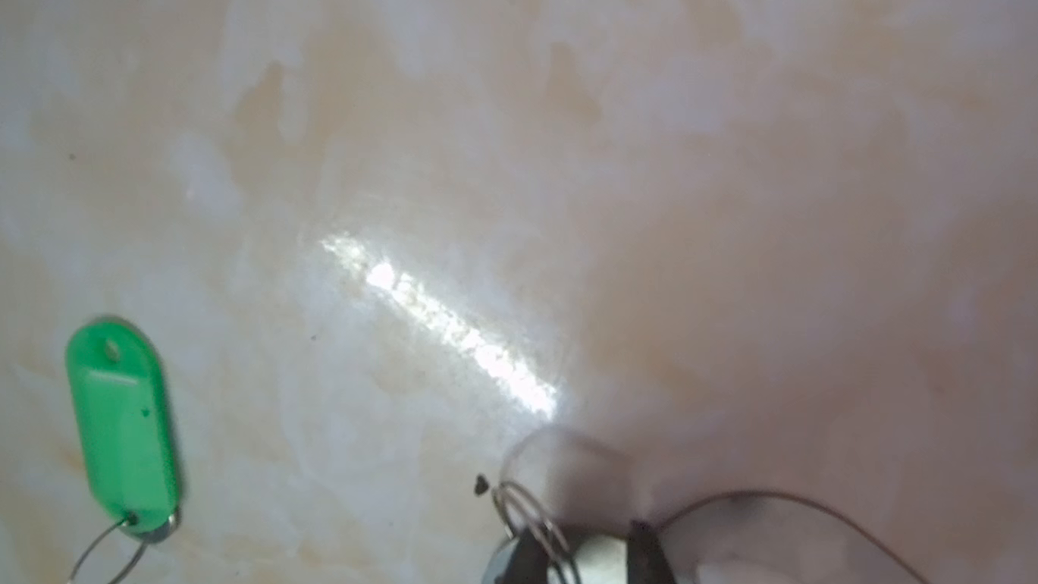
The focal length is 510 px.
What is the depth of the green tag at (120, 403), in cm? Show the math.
Real size ≈ 5.1 cm
Endpoints: (104, 317), (145, 534)
Apparent size = √((145 − 104)² + (534 − 317)²) = 221 px
Depth = focal length × real size / apparent size = 510 × 5.1 / 221 = 11.8 cm
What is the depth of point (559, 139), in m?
0.08
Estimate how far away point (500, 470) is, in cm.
10.2
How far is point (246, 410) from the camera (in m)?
0.11
